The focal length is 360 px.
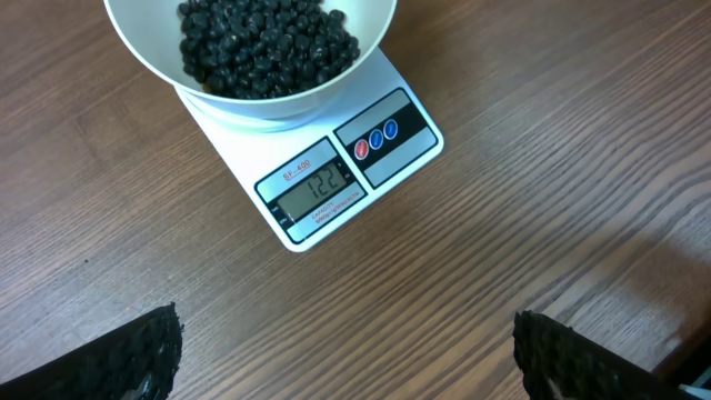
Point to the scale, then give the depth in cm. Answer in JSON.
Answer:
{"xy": [406, 140], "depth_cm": 28.5}

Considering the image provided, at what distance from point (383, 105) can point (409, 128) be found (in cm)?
2.7

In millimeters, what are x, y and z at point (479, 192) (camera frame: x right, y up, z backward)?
(103, 7, -303)

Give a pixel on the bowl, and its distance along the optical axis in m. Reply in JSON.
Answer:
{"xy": [269, 105], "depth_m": 0.197}

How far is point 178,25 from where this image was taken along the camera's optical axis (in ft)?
0.819

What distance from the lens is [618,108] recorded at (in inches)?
12.89

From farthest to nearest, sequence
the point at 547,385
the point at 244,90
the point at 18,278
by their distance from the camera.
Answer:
the point at 18,278 → the point at 244,90 → the point at 547,385

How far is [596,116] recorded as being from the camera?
324mm

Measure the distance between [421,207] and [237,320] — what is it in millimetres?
168

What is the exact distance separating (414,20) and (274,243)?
0.231m

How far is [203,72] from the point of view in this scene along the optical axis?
24.5cm

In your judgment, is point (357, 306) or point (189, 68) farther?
point (357, 306)

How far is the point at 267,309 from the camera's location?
0.897 feet

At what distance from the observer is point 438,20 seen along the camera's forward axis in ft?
1.066

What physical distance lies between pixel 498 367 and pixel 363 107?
23.0cm

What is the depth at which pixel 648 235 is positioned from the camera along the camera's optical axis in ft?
1.019

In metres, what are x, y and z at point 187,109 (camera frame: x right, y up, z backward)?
(-0.138, 0.075, -0.292)

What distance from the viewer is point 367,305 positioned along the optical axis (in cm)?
28.1

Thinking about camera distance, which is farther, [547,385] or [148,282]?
[148,282]
